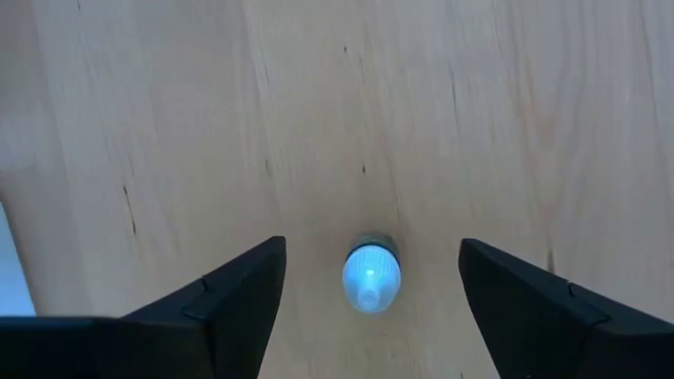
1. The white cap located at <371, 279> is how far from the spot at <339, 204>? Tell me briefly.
roughly 4.5 cm
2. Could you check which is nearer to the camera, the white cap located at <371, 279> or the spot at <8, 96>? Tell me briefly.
That's the white cap located at <371, 279>.
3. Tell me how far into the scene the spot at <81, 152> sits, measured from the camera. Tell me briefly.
Maybe 14.7 cm.
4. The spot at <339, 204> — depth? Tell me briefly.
About 13.4 cm from the camera.
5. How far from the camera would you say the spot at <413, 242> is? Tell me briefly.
About 13.1 cm.
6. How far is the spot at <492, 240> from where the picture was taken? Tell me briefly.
I'd estimate 12.7 cm.
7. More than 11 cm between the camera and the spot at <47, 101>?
Yes
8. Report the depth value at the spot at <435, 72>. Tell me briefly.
Maybe 12.7 cm.
